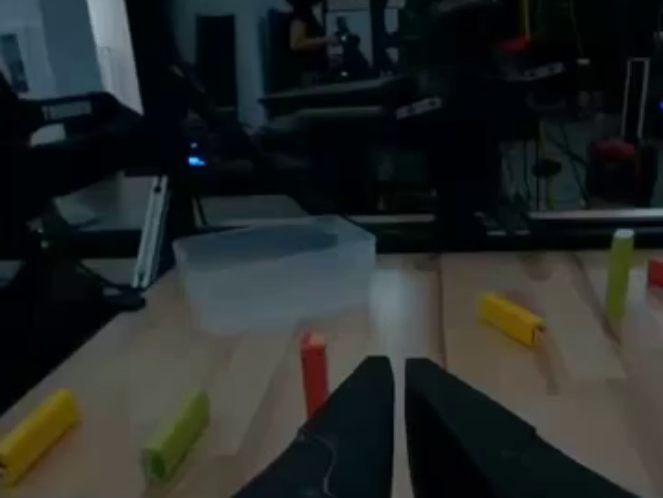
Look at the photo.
To separate the yellow block seen at (38, 432) from the red bar block seen at (314, 370) by inserting the gripper between them, on which side of the red bar block seen at (314, 370) does it enter in the image, left or right?
Answer: left
Turn the photo upside down with a half-turn. Is the yellow block seen at (38, 432) then to the right or left of the red bar block seen at (314, 370)?
Answer: right
